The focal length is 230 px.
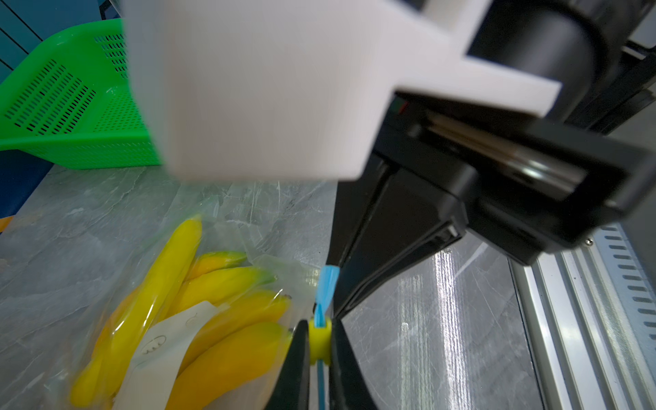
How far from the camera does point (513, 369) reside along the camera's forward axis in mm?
228

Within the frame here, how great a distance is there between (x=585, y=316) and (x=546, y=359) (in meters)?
0.066

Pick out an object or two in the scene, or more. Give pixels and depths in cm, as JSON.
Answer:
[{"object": "yellow slider", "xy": [319, 342], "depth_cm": 8.4}, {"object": "zip-top bag", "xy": [270, 262], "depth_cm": 28.9}]

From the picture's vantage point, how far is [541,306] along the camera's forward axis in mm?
250

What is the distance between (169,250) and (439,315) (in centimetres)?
30.7

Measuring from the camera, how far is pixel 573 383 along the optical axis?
0.221 metres

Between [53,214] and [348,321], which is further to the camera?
[53,214]

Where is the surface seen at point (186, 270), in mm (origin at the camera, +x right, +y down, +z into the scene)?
(-153, 75, 261)

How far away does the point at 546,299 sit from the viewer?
253 mm

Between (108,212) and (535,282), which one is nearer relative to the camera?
(535,282)

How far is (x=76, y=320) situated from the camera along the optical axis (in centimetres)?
27.5

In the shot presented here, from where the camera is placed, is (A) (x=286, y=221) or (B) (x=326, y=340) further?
(A) (x=286, y=221)

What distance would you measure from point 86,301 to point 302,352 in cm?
36.2

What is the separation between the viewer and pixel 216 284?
246mm

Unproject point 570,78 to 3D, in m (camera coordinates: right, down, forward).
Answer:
(0.066, -0.030, 0.061)

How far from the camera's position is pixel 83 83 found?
1.402ft

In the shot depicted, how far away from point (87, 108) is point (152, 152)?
0.243 metres

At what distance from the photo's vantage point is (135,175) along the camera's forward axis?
1.204ft
